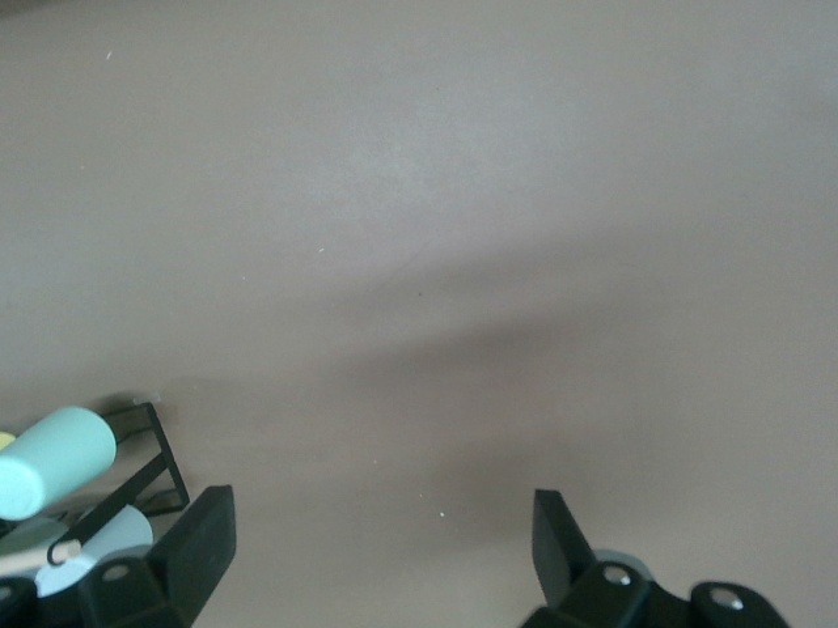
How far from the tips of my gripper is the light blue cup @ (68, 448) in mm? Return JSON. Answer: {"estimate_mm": 416}
